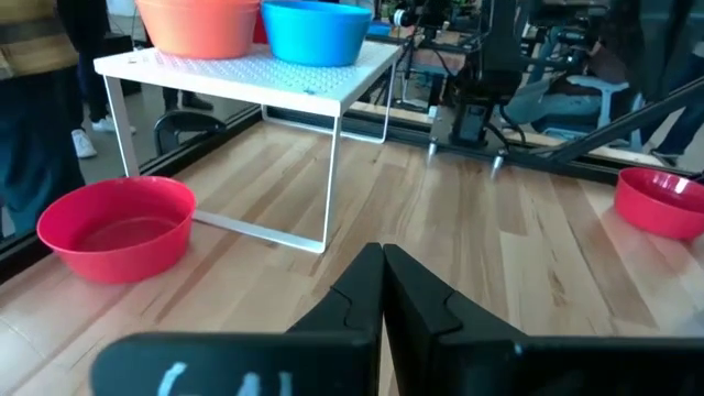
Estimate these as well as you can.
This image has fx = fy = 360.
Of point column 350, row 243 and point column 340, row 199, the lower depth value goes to point column 350, row 243.
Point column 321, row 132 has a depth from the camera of 0.647 meters.
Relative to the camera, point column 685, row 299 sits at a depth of 0.355 meters.
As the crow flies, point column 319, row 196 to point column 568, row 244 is 0.306 meters.
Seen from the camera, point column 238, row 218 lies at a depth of 0.405 meters.
